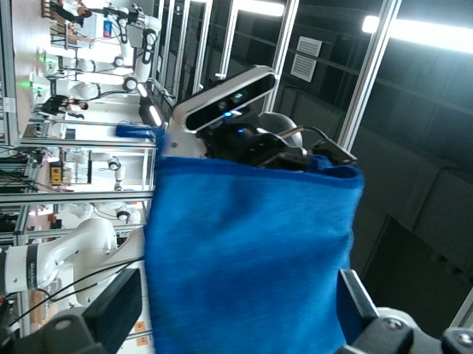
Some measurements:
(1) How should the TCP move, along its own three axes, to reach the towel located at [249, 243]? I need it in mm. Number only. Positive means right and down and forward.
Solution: (4, -13, 30)
